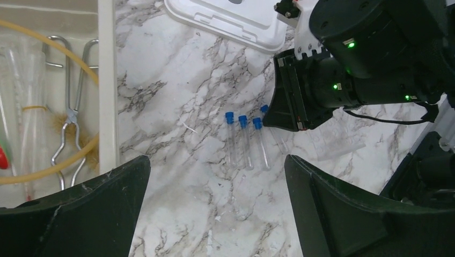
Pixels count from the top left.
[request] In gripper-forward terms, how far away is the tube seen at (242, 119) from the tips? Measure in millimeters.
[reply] 163
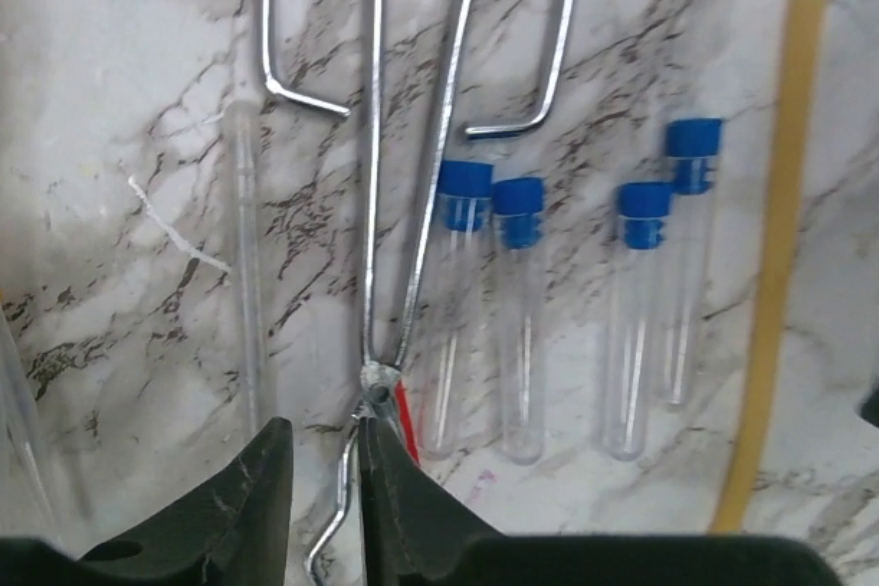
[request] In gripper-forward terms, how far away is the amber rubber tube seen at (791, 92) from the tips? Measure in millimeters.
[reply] 82
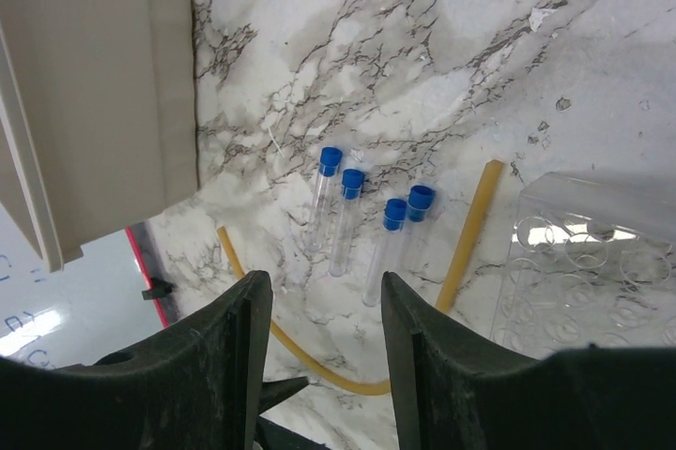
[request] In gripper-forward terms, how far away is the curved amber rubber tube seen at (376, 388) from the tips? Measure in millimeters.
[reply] 28
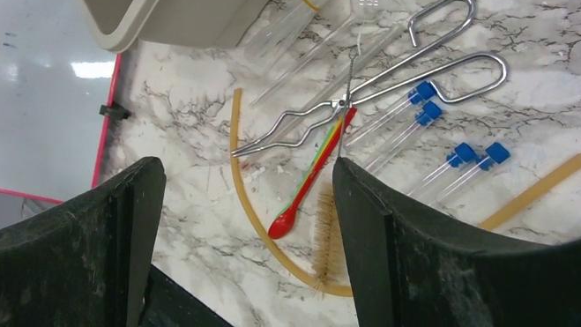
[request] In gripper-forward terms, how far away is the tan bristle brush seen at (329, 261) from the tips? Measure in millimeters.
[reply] 36
